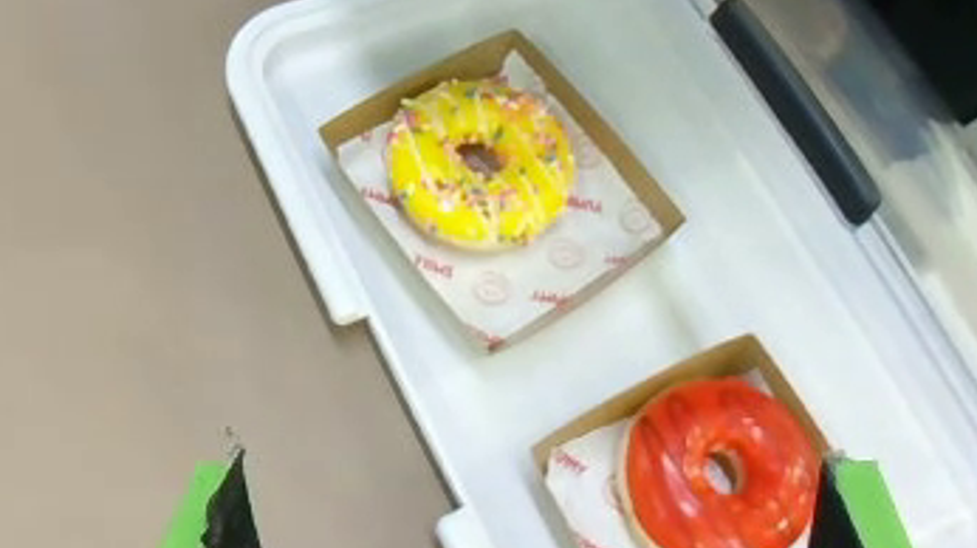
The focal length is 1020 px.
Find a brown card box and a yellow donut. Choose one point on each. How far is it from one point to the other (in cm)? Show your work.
Brown card box: at (732, 360), depth ≈ 48.1 cm
Yellow donut: at (475, 151), depth ≈ 50.8 cm
Offset in the image plane ≈ 16.0 cm
Depth offset = 50.8 − 48.1 = 2.7 cm
Total distance = √(offset in the image plane² + depth offset²) = √(16.0² + 2.7²) = 16.2 cm
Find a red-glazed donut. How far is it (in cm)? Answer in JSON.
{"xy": [701, 439], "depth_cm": 45.0}
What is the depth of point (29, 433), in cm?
42.4
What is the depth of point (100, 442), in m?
0.43
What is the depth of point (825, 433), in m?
0.47
